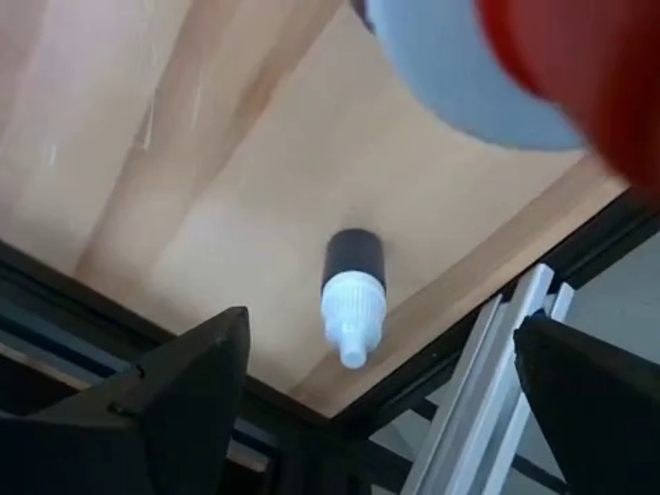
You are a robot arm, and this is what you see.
- Compute the depth of point (17, 212) in camera coordinates.
[a] 14.6 cm [b] 8.3 cm [c] 25.6 cm
- [a] 14.6 cm
- Is point (110, 136) in front of point (22, 409), as seen from the camera?
[a] Yes [b] No
- [a] Yes
- Tell me how much more distant point (520, 216) is than point (649, 389).
[a] 14.8 cm [b] 7.2 cm
- [b] 7.2 cm
- How far does point (271, 376) lie from the point of view of this shot?
[a] 18.2 cm [b] 30.8 cm
- [a] 18.2 cm
- What is the depth value of point (505, 360)?
[a] 7.4 cm [b] 2.0 cm [c] 14.3 cm [d] 3.8 cm
- [c] 14.3 cm
- distance from point (17, 212) to point (110, 136)?
[a] 4.5 cm [b] 2.5 cm
- [a] 4.5 cm
